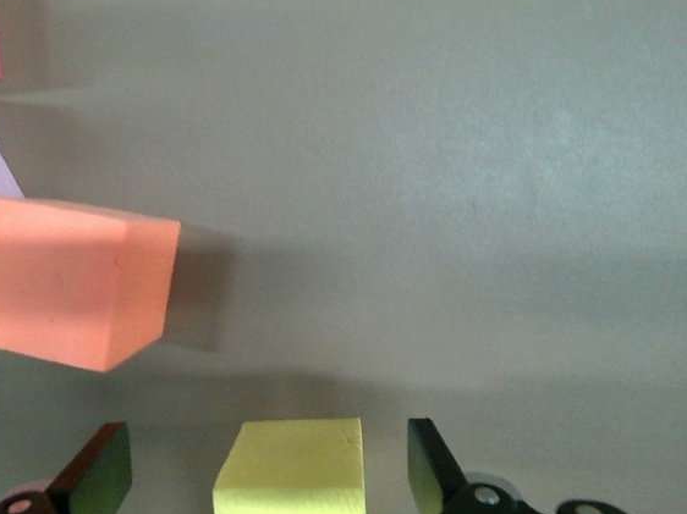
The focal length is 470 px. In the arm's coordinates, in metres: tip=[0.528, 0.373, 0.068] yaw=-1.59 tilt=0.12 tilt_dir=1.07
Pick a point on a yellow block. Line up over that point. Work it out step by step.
Yellow block: pixel (292, 480)
Going straight down, the gripper lands at: (293, 366)
Offset right in the image: about 0.006 m
Offset up in the image: about -0.026 m
Image right, in the arm's axes = (cos(yaw), sin(yaw)) = (cos(-1.59), sin(-1.59)) = (-0.019, -1.000)
Image up, in the arm's axes = (-sin(yaw), cos(yaw)) = (1.000, -0.019)
Move = offset right * image right + offset up * image up = 0.006 * (-0.019, -1.000) + (-0.026) * (1.000, -0.019) = (-0.026, -0.006) m
Target = tip + move = (0.528, 0.373) + (-0.026, -0.006) = (0.502, 0.367) m
Distance to move = sqrt((-0.026)^2 + (-0.006)^2) = 0.027 m
Lined up before the move (within 0.02 m)? 0.027 >= 0.02, so no
